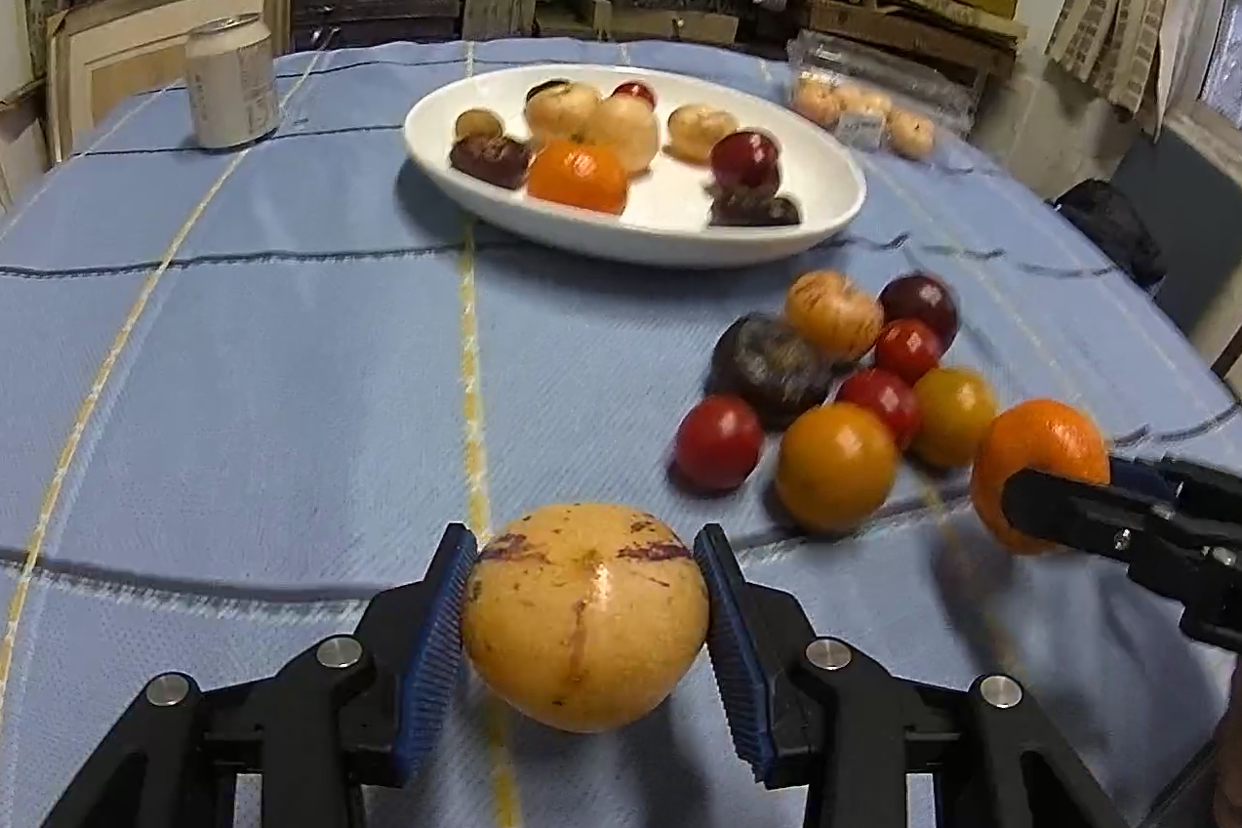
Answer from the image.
In reality, the red tomato at (x=721, y=433) is 1 in wide.
The camera is separated from the white oval plate at (x=814, y=169) by 13 in.
The red tomato at (x=721, y=433) has a depth from the camera of 7 in.
The metal can at (x=233, y=98) sits 13 in from the camera.
